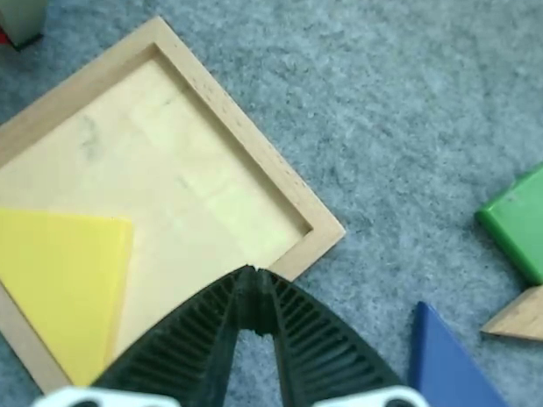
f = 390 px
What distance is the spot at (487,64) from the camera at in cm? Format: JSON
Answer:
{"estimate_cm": 17.5}
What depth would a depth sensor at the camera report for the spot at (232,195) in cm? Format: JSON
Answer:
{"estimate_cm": 16.3}
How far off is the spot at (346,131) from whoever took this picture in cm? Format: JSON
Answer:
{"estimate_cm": 17.0}
